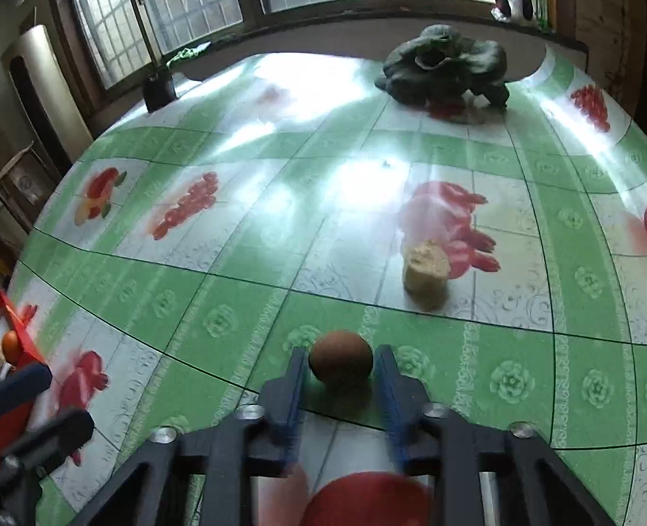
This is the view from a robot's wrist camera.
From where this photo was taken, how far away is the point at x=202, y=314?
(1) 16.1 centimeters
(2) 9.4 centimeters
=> (1) 16.1 centimeters
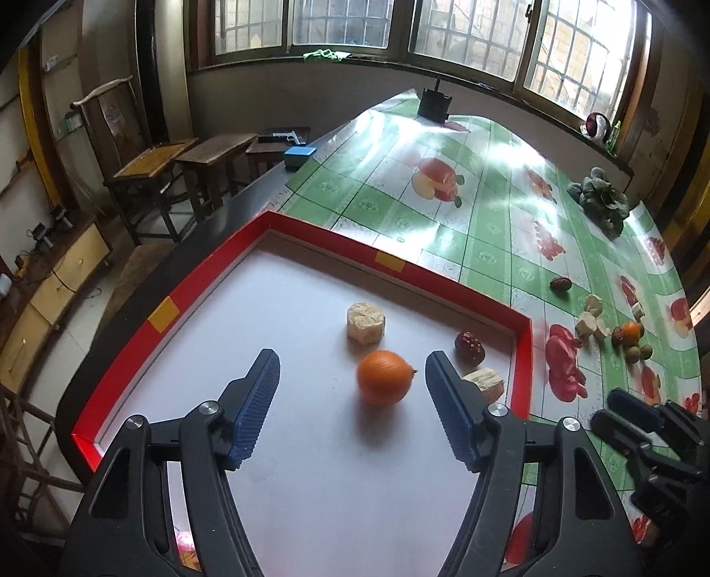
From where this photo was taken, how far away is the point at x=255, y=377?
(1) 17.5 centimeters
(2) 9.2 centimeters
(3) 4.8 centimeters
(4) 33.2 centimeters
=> (2) 9.2 centimeters
